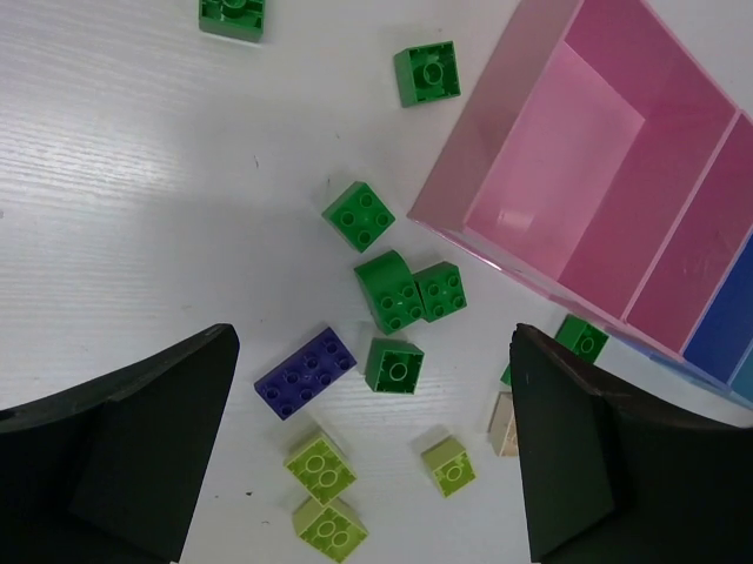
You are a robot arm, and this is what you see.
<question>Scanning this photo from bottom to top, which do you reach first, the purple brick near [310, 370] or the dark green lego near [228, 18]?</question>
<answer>the purple brick</answer>
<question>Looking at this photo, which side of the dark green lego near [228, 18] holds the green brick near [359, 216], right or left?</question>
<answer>right</answer>
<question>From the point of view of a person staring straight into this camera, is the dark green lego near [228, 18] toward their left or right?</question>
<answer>right</answer>
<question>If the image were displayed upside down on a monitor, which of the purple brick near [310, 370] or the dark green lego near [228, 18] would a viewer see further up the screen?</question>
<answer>the purple brick</answer>
